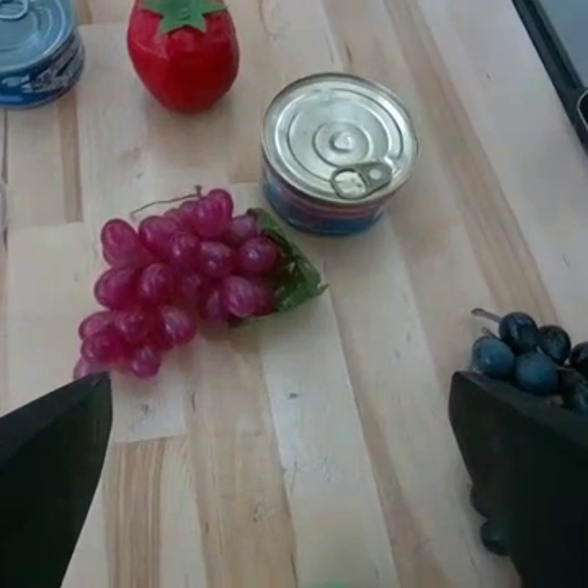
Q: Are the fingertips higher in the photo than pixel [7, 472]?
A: yes
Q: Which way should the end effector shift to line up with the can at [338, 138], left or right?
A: right
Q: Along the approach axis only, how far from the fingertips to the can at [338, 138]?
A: 20 centimetres
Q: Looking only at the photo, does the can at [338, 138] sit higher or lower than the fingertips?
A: higher
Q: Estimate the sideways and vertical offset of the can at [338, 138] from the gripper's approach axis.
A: 4 centimetres to the right, then 4 centimetres up
